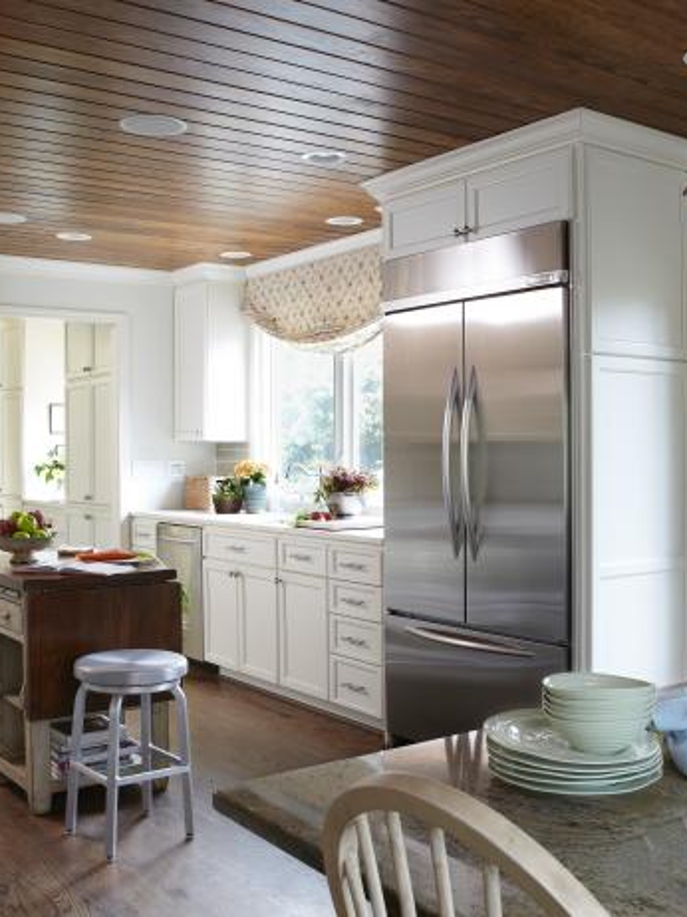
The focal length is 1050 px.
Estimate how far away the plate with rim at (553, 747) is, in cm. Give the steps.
Edges: (487, 719), (659, 753)
Actual size ≈ 24.6 cm
Apparent size = √((659 − 487)² + (753 − 719)²) = 175 px
Distance = focal length × actual size ÷ apparent size = 1050 × 24.6 ÷ 175 = 147.6 cm
